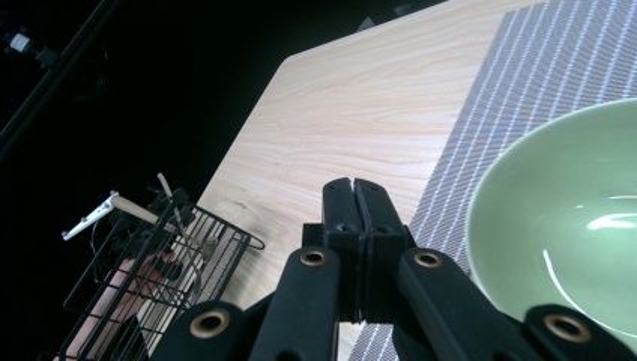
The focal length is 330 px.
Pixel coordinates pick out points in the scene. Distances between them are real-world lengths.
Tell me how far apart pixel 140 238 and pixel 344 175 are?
1.068ft

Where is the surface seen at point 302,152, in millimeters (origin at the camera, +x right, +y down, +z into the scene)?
(-22, -40, 473)

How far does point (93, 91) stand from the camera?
1.001 m

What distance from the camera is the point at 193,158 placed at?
1.234 metres

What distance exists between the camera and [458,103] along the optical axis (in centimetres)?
31.1

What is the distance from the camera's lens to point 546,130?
168 mm

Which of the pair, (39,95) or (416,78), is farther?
(39,95)

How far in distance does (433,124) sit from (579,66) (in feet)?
0.384

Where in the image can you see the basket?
(150,263)

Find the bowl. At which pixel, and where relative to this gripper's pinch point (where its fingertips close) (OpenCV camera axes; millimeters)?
(571,226), offset (133, 19, 69)

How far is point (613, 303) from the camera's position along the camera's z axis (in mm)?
161

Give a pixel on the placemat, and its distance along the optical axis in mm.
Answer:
(541, 68), 267 mm

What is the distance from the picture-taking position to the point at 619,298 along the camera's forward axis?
0.160 metres

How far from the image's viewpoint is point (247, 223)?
48.2 cm

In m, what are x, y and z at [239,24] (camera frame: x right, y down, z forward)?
(-0.297, -0.589, 1.234)

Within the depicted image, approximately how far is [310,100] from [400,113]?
8.45 inches

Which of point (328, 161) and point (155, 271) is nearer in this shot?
point (328, 161)

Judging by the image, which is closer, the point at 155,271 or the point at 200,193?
the point at 155,271

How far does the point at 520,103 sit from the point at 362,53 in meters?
0.282

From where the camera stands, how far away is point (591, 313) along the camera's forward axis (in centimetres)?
16.4
